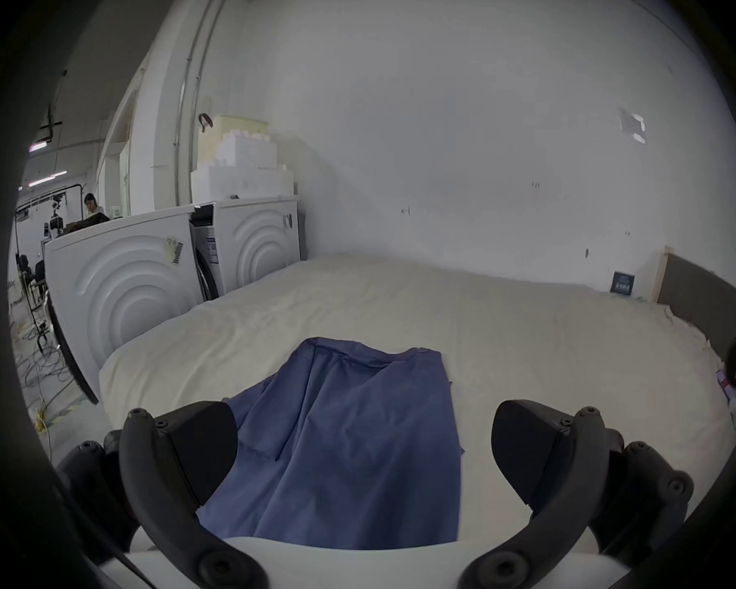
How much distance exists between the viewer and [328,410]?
30.7 cm

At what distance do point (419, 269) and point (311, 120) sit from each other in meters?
1.103

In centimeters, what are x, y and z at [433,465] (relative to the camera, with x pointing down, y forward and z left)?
(20.4, 22.4, -7.8)

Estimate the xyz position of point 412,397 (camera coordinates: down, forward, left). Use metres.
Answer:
(0.157, 0.330, -0.067)

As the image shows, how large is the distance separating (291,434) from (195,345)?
0.355 metres

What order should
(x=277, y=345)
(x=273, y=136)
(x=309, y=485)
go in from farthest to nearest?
(x=273, y=136) > (x=277, y=345) > (x=309, y=485)

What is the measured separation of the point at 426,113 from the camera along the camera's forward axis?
90.5 cm

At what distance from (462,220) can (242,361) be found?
1.064 m

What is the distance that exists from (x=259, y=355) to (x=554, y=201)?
130.1 centimetres

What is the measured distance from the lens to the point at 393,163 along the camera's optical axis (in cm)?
106.5

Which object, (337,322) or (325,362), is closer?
(325,362)

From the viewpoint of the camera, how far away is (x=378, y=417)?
298mm

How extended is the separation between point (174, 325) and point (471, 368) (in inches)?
29.89

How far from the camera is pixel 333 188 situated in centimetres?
123.1

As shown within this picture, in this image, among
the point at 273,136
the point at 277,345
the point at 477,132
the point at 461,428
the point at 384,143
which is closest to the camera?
the point at 461,428

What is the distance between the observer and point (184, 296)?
0.669m

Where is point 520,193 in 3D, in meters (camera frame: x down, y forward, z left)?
(-0.467, 0.879, -0.717)

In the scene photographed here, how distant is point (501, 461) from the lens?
6.6cm

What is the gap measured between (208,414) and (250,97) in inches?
81.24

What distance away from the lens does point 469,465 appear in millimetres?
234

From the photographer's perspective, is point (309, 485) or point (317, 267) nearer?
point (309, 485)

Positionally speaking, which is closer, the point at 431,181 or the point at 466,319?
the point at 466,319

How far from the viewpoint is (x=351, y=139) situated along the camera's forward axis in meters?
1.090
